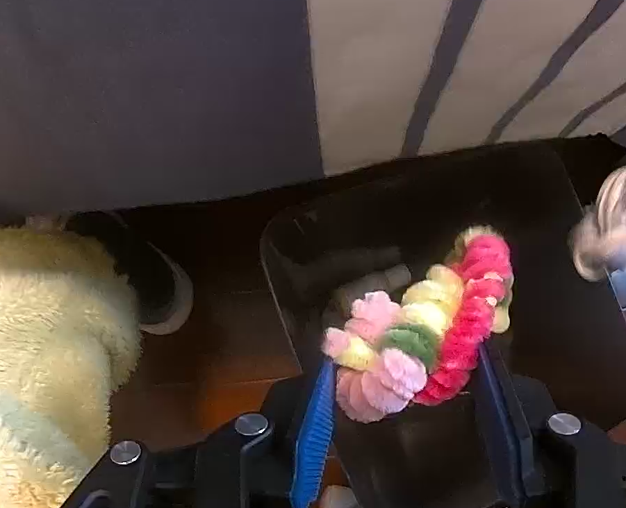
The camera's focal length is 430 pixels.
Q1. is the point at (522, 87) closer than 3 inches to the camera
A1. no

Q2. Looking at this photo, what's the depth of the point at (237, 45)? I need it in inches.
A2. That's 4.7 inches.

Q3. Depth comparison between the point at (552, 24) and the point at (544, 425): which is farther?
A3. The farther one is the point at (552, 24).

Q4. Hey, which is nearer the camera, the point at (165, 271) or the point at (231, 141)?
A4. The point at (231, 141) is in front.

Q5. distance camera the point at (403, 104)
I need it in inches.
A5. The camera is 6.6 inches from the point at (403, 104).

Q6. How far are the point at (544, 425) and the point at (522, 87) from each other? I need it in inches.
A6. Around 5.9 inches.

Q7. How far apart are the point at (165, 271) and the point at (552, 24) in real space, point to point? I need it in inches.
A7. Looks like 15.2 inches.

